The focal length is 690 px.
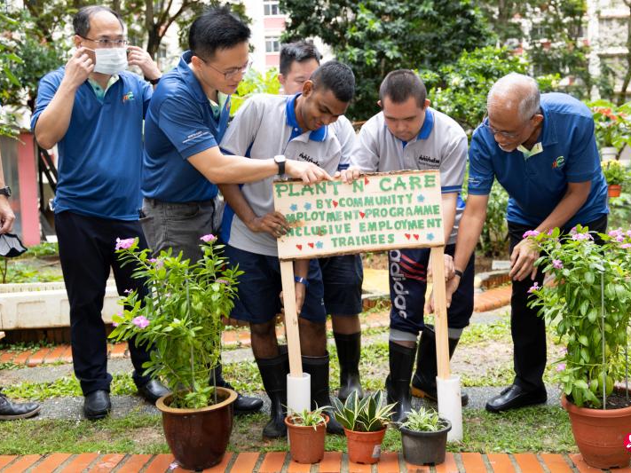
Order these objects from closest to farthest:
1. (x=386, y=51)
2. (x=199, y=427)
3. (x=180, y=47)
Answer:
(x=199, y=427), (x=386, y=51), (x=180, y=47)

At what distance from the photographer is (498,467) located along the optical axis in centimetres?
299

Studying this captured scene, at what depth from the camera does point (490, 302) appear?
6831 millimetres

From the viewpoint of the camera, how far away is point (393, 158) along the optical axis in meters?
3.73

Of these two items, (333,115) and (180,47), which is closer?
(333,115)

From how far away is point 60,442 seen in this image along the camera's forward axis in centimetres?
347

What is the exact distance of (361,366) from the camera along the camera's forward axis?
4753mm

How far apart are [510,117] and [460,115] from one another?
658 cm

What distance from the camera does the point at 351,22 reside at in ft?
48.0

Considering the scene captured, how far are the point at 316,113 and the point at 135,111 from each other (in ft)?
4.17

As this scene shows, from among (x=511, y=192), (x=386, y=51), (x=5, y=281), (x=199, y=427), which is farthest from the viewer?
(x=386, y=51)

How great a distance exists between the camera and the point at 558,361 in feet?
10.1

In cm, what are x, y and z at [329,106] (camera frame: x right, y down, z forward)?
(6, -60, 315)

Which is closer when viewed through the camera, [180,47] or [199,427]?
[199,427]

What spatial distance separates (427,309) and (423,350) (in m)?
0.56

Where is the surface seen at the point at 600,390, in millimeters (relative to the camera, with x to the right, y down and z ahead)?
(1253, 680, 3036)

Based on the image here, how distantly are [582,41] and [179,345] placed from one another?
30.8m

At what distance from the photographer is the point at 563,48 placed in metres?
25.3

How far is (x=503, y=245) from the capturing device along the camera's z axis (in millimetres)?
8786

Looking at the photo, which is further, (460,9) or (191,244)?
(460,9)

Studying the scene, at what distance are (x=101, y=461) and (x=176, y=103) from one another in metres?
1.70

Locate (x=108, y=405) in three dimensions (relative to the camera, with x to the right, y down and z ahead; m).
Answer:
(-1.17, 0.96, 3.87)

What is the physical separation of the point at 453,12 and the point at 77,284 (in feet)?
40.1
